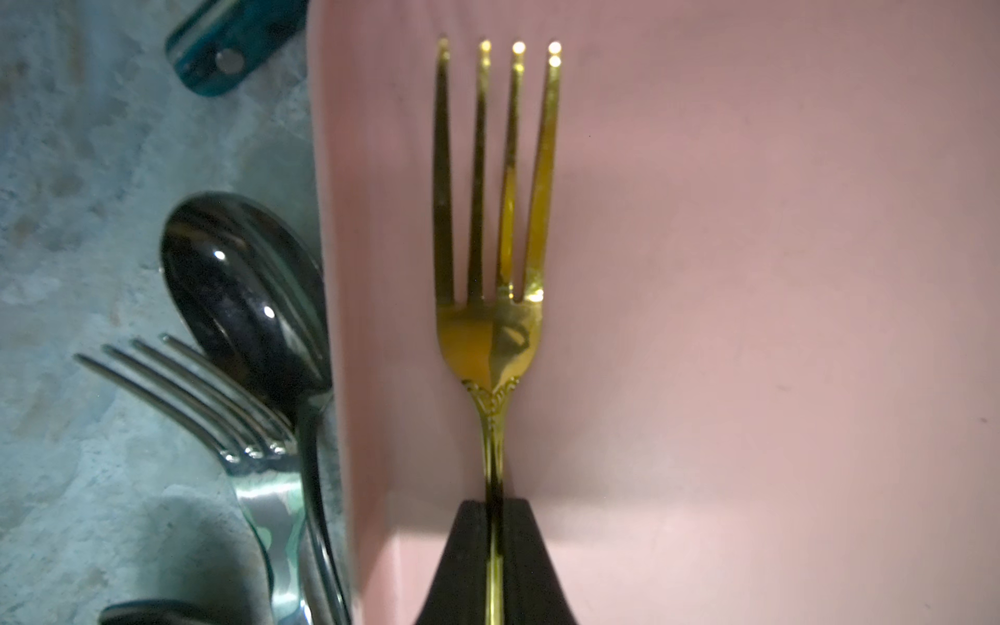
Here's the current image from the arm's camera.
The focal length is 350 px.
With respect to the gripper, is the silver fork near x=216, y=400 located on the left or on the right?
left
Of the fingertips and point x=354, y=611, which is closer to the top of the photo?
the fingertips
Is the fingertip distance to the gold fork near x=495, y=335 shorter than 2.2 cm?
nope
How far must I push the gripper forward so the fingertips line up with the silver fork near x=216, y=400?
about 17 mm
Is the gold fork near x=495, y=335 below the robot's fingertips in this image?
nope
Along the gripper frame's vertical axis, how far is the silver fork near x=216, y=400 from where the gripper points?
up 22 mm
